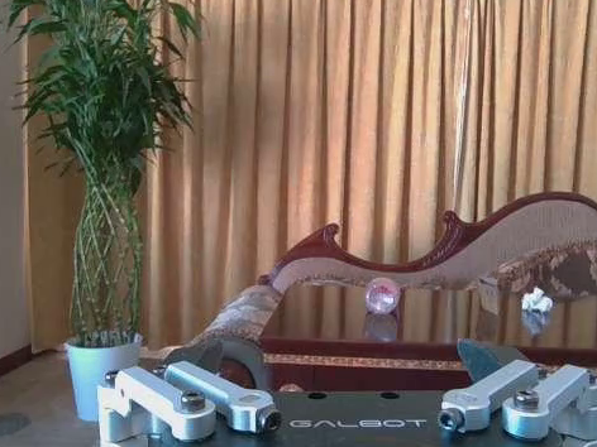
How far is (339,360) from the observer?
0.781 m

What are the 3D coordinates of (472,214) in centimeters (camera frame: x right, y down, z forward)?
(99.7, -5.4, 281.6)

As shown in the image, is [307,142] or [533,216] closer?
[533,216]

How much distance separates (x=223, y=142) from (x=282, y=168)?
1.239 ft

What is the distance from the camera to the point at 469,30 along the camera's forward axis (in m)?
2.791

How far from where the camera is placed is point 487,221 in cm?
233.1

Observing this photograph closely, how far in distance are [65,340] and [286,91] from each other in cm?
201.8

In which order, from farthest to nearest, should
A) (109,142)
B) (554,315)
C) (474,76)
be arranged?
(474,76)
(109,142)
(554,315)

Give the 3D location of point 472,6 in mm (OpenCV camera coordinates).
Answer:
(985, -1227, 2792)

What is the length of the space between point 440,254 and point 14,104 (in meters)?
2.485

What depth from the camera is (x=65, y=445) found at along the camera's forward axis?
2032 millimetres

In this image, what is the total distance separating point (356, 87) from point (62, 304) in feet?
7.171

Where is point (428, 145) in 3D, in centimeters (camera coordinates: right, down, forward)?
(74.0, -44.2, 282.0)

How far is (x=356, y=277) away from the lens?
7.435 ft

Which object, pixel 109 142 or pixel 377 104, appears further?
pixel 377 104

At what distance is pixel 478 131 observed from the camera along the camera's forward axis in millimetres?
2829

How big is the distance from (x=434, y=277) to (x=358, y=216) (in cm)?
75.8

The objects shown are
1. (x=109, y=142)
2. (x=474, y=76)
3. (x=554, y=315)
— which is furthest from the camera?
(x=474, y=76)

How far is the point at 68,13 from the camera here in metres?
2.143

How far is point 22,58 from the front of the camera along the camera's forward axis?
9.680 ft

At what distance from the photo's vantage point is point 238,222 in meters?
2.955

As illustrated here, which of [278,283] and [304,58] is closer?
[278,283]

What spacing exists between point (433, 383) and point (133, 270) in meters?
1.849
